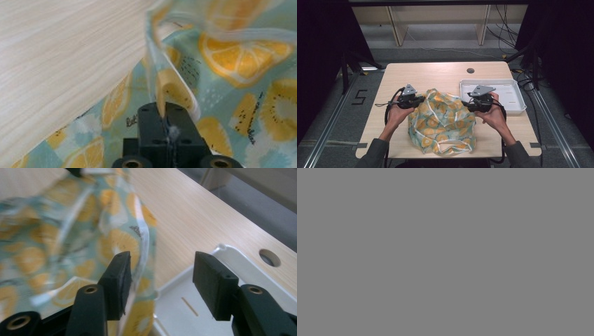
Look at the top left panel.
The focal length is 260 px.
<question>Give me the range from the camera to the spot at column 132, row 65. [centimeters] A rough figure will do. Don't use digits.</question>
<answer>Thirty centimetres.</answer>
<question>Okay, the spot at column 77, row 1 versus the spot at column 92, row 161: which one's closer to the camera?</question>
<answer>The spot at column 92, row 161.</answer>
<question>Estimate how far from the lens the spot at column 121, row 14 is. [centimeters] A rough figure will do. Don't use digits.</question>
<answer>Thirty-six centimetres.</answer>
